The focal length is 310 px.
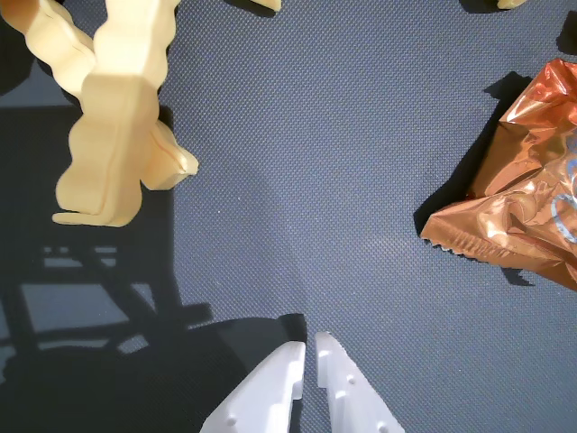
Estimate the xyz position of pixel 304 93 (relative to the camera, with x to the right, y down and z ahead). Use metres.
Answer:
(0.014, -0.048, 0.104)

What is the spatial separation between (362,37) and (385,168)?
1.70 inches

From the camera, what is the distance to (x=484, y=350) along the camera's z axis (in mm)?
109

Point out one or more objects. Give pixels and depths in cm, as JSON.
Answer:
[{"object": "fry", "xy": [113, 126], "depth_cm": 7.5}, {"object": "sachet", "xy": [514, 217], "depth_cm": 9.0}]

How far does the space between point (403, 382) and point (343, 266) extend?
0.045m

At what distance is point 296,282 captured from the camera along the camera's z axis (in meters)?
0.106

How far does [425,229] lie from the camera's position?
0.339ft

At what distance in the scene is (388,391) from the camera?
4.29 inches

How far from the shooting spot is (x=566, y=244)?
8.6 cm

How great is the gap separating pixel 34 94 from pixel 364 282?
127 millimetres

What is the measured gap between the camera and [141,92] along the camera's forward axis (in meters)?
0.079

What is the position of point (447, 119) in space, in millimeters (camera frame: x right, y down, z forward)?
(61, -39, 104)

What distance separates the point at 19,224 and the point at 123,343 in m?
0.054

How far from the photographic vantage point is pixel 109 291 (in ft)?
0.352

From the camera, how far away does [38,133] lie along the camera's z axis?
105 millimetres
